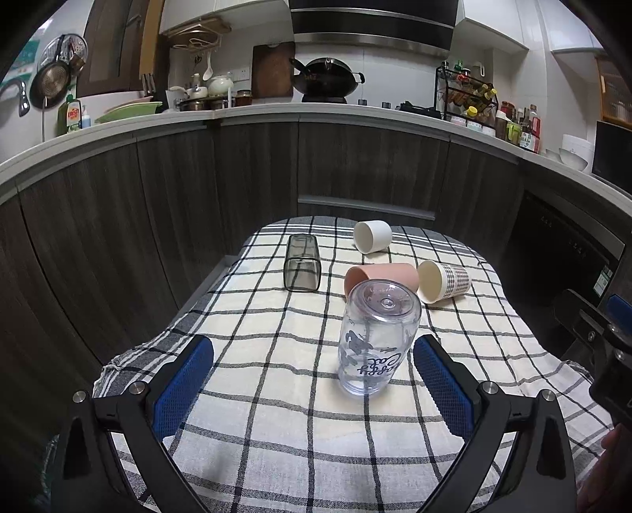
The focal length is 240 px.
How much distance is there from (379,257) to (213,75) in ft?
4.983

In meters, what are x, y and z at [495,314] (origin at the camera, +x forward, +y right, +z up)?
(0.343, 0.329, -0.084)

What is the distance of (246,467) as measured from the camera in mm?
152

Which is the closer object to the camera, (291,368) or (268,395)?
(268,395)

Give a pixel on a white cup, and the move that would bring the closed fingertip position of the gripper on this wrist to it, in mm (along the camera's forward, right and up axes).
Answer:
(372, 236), offset (327, 115, 96)

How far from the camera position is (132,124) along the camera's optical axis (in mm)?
432

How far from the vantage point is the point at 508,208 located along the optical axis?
2.586ft

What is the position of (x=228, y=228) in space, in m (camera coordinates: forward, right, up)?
(1.108, -0.407, 0.190)

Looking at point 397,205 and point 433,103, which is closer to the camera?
point 397,205

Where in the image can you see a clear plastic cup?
[375, 339]

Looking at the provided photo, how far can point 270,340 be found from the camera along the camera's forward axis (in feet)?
0.987

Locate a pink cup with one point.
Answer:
(383, 276)

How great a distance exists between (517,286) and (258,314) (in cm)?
102.3

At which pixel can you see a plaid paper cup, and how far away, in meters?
(444, 281), 0.337 meters

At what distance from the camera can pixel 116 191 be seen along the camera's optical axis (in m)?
0.463

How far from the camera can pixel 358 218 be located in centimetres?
97.4

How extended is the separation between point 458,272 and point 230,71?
1629 mm

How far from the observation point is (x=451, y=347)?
0.292m

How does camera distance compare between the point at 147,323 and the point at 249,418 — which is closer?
the point at 249,418

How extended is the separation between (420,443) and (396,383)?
0.082m

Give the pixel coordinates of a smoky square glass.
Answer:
(301, 262)

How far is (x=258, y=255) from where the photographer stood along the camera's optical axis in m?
0.479
